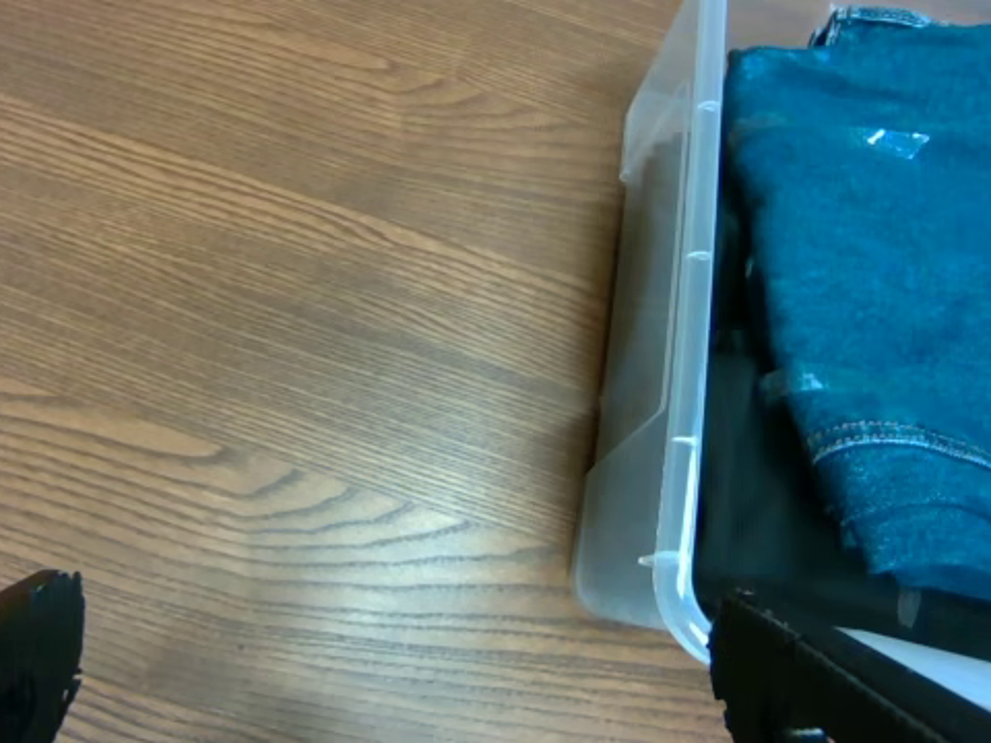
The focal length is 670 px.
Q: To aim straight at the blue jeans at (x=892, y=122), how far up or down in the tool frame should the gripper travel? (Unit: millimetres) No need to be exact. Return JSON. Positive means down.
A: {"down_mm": -38}
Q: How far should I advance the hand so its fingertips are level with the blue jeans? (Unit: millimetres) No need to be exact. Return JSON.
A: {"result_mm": 297}
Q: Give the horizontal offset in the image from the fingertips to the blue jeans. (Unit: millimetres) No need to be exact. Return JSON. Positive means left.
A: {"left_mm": -254}
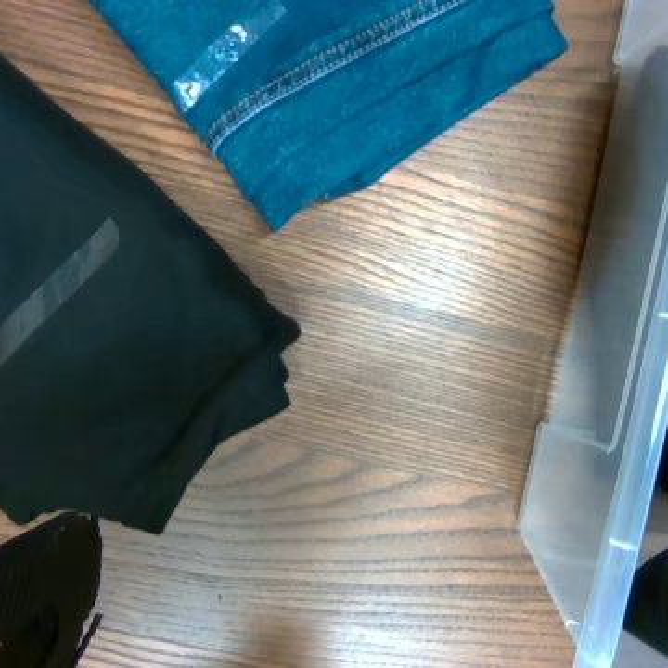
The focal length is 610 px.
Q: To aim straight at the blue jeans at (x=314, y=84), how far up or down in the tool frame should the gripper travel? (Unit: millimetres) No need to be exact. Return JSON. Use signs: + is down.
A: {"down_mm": -54}
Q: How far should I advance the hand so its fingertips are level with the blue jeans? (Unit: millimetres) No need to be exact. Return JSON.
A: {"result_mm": 228}
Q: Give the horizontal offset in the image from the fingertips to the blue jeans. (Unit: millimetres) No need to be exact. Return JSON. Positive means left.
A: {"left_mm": 34}
